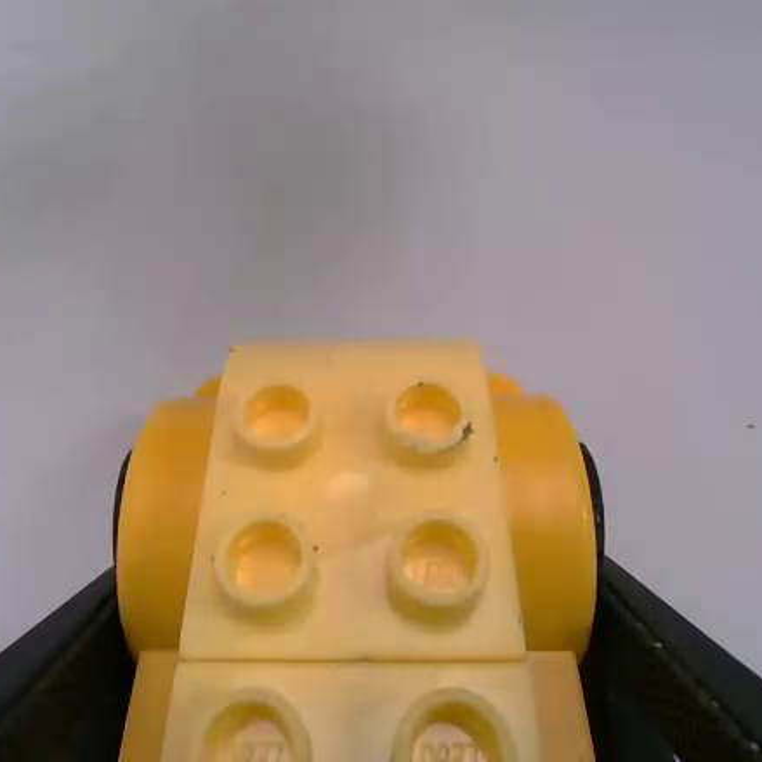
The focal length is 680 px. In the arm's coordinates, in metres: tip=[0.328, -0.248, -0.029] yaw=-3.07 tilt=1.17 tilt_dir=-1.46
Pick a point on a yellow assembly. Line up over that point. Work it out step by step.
Yellow assembly: at (349, 537)
Spot straight below the gripper: (358, 597)
Offset right in the image ≈ 0.001 m
Offset up in the image ≈ -0.007 m (measured in the arm's xy plane; from this camera angle, the point appears above the landing spot)
Image right, in the arm's axes = (cos(yaw), sin(yaw)) = (cos(-3.07), sin(-3.07)) = (-0.997, -0.072)
Image up, in the arm's axes = (-sin(yaw), cos(yaw)) = (0.072, -0.997)
Move = offset right × image right + offset up × image up = 0.001 × (-0.997, -0.072) + (-0.007) × (0.072, -0.997) = (-0.002, 0.007) m
Target = tip + move = (0.328, -0.248) + (-0.002, 0.007) = (0.326, -0.241) m
Length of the move = √((-0.002)² + 0.007²) = 0.007 m
Lined up before the move (within 0.02 m)? 0.007 < 0.02, so yes
